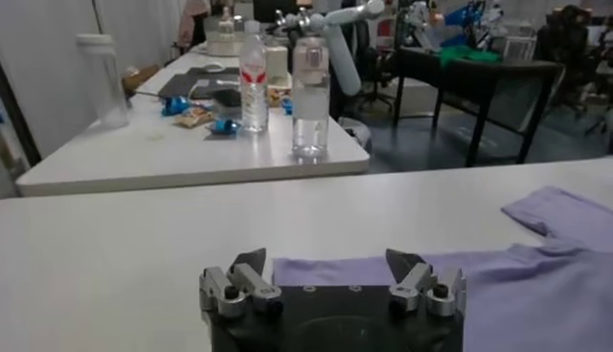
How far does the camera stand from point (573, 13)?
12.795 ft

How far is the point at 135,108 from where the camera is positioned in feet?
2.914

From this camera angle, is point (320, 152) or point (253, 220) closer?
point (253, 220)

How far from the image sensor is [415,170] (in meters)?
2.364

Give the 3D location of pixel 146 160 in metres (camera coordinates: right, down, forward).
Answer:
(-0.295, -0.038, 0.578)

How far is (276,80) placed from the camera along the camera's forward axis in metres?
1.164

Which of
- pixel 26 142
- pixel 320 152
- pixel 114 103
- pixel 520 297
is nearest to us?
pixel 520 297

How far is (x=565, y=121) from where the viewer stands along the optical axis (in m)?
3.553

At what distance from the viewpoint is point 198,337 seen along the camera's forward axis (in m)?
0.266

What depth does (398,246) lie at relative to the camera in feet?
1.245

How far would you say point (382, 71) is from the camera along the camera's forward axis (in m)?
3.638

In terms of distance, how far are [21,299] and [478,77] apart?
2438 millimetres

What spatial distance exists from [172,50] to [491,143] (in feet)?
13.813

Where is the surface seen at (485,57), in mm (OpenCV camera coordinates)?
(1308, -902, 2296)

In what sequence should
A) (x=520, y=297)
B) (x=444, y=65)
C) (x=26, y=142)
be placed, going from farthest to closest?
(x=444, y=65), (x=26, y=142), (x=520, y=297)

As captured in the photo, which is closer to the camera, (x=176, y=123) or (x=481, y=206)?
(x=481, y=206)

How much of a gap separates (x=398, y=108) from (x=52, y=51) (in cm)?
278.7

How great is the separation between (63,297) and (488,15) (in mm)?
8349

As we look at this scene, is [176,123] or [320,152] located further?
[176,123]

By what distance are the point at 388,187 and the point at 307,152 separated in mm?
171

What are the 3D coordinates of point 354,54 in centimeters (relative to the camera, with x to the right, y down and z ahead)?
(56.2, -148.2, 367.8)

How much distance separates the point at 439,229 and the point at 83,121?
7.979ft

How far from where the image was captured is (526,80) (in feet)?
7.618
